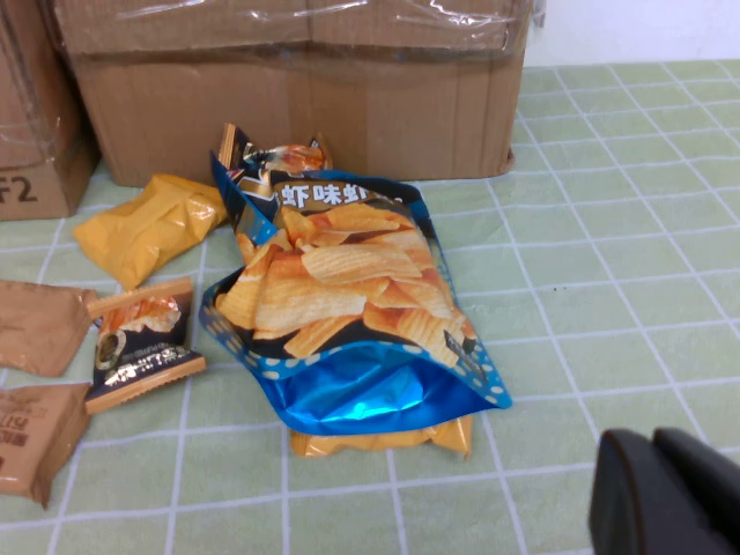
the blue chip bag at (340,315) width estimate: 0.12 metres
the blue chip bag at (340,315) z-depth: 0.29 metres
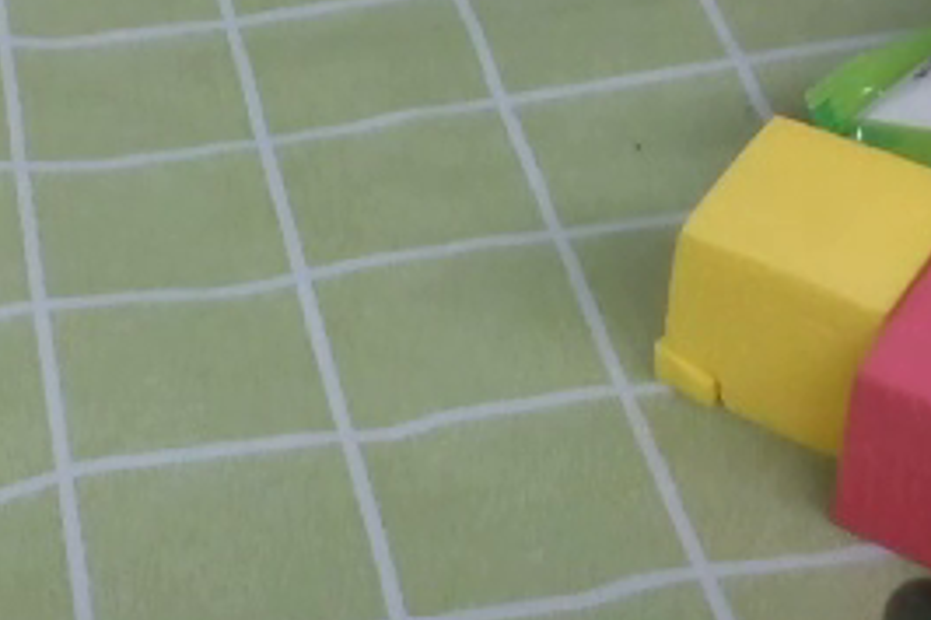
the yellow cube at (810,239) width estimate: 0.03 metres
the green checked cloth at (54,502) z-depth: 0.36 metres
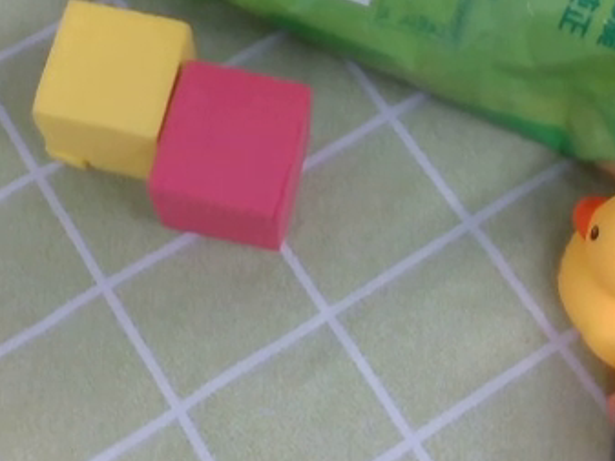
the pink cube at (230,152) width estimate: 0.04 metres
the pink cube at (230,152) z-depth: 0.29 metres
